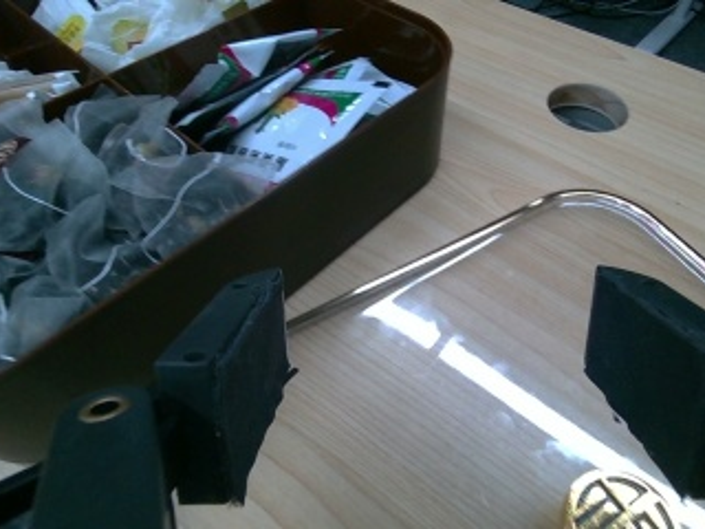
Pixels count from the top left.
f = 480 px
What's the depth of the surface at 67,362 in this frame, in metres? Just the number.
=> 0.147
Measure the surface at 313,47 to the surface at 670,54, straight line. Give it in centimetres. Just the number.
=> 166.7
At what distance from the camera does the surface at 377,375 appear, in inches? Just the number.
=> 7.6
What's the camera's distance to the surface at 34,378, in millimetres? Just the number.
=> 142
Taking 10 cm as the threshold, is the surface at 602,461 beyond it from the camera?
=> yes
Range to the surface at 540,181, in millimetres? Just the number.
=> 252
